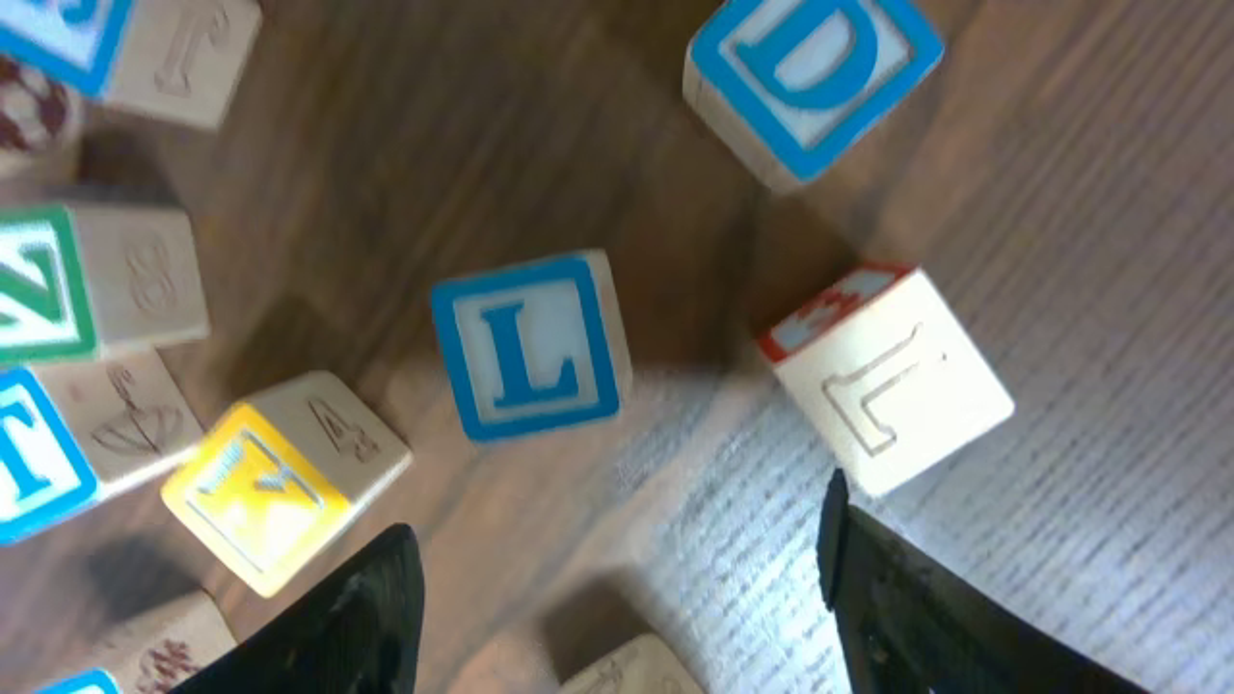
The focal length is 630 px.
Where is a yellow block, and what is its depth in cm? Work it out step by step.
Position in the image: (251, 498)
Edges: (200, 448), (311, 556)
Size in the image = sqrt((311 - 200)**2 + (556 - 448)**2) = 155 px
Real size ~ 3.0 cm
Depth = focal length * real size / size in the image = 630 * 3.0 / 155 = 12.2 cm
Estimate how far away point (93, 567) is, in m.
0.17
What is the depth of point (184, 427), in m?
0.15
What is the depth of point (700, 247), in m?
0.14
